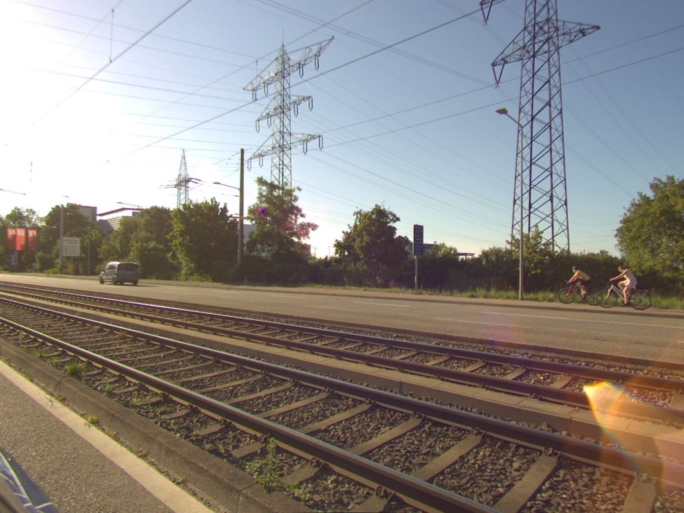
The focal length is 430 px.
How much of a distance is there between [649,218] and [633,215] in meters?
0.93

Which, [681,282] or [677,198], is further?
[677,198]

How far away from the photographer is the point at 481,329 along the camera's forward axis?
10.4m

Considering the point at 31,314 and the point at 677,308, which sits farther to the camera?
the point at 677,308

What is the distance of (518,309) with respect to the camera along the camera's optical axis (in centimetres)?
1659

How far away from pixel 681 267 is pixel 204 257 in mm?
37345

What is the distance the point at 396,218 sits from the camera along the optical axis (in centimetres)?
2893

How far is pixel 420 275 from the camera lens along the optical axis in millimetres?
26529

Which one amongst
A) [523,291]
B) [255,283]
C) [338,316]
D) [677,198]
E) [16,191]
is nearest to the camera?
[338,316]

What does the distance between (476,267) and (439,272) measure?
7.51 feet

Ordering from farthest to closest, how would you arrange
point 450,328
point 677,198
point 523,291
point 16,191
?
point 16,191 → point 677,198 → point 523,291 → point 450,328

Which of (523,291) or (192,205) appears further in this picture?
(192,205)

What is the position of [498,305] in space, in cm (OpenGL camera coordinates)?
(667, -201, -1808)

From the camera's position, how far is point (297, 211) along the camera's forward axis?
120 feet

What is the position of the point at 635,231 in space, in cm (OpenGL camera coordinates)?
(1765, 145, -2539)

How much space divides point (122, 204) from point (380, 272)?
3571 cm

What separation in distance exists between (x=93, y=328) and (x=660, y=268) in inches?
963

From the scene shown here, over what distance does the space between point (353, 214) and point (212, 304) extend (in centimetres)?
1467

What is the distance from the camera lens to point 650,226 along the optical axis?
82.4 ft

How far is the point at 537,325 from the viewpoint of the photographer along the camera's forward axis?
11262 mm

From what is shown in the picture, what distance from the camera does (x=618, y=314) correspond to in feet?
48.7

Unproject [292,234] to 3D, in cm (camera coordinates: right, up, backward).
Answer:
(-427, 179, -3650)

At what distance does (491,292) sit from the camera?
21.9 m
